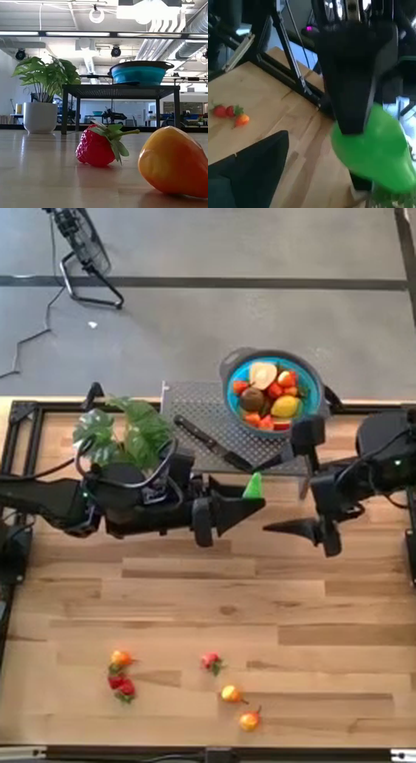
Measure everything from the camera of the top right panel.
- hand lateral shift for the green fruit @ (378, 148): 10 millimeters right
